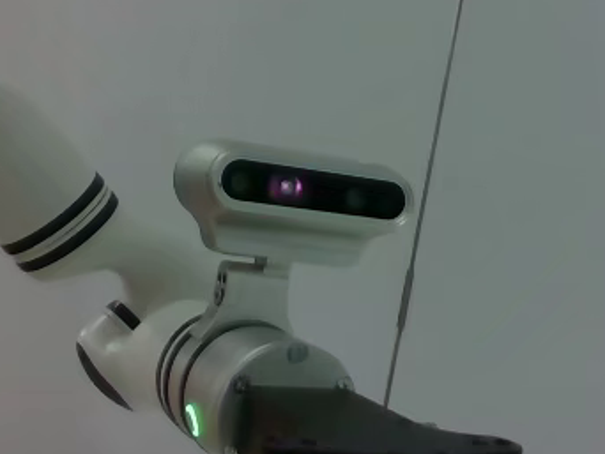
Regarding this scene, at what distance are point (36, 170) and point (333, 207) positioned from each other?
133mm

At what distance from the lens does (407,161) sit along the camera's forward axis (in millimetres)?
758

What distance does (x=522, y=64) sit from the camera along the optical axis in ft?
2.465

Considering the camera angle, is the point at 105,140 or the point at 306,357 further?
the point at 105,140

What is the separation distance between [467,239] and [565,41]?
15.7 cm

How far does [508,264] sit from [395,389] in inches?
4.86

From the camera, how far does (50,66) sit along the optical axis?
29.42 inches

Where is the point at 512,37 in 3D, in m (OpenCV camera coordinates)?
(0.148, -0.134, 0.749)

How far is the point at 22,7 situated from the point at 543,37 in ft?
1.181

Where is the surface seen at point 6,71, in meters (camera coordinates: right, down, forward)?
(-0.201, -0.106, 0.747)

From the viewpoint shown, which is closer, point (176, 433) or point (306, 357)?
point (306, 357)

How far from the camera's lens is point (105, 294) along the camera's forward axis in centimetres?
76.8

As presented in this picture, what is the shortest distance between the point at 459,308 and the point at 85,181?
377 millimetres

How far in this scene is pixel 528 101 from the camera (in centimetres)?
75.5

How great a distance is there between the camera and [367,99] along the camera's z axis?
29.58 inches

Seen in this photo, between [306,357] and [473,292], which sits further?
[473,292]

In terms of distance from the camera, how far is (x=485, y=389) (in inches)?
30.76

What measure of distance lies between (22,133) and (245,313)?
12.0 centimetres

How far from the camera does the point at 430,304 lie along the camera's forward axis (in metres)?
0.772

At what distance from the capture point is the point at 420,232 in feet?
2.511

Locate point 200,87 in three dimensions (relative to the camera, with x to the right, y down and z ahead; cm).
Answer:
(-7.0, -9.7, 75.0)
